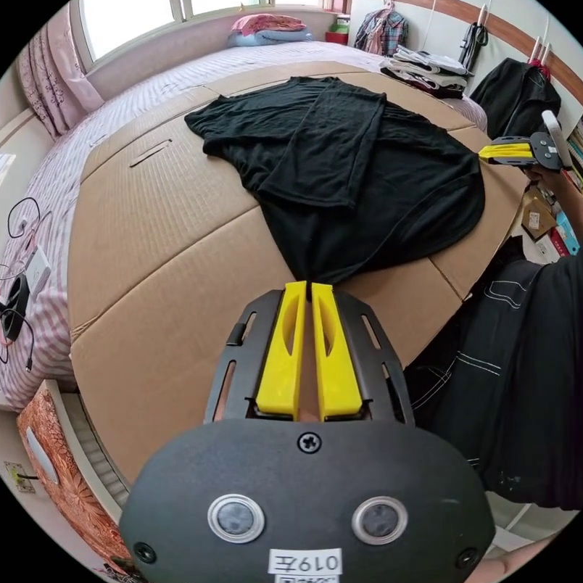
Comparing how far the spot at pixel (192,201) and the spot at pixel (122,292) are from the camera, the nearer is the spot at pixel (122,292).
The depth of the spot at pixel (298,254) is 9.4 inches.
The camera depth at the spot at pixel (173,254) is 10.1 inches.
